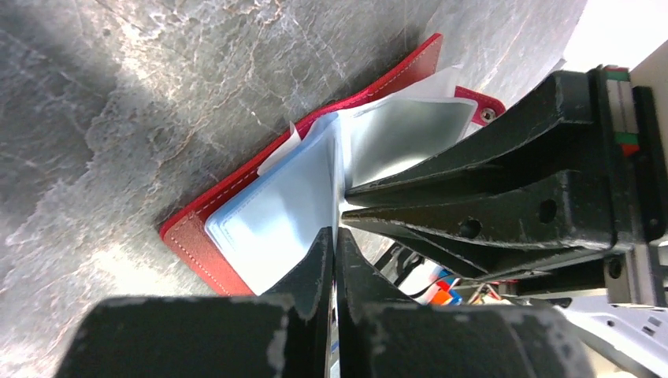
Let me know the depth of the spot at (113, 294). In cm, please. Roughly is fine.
About 12cm
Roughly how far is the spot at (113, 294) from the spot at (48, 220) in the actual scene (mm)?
About 40mm
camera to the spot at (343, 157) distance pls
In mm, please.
About 164mm
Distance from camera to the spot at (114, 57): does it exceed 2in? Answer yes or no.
Yes
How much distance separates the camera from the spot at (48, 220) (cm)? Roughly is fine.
About 9cm
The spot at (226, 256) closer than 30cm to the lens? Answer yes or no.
Yes
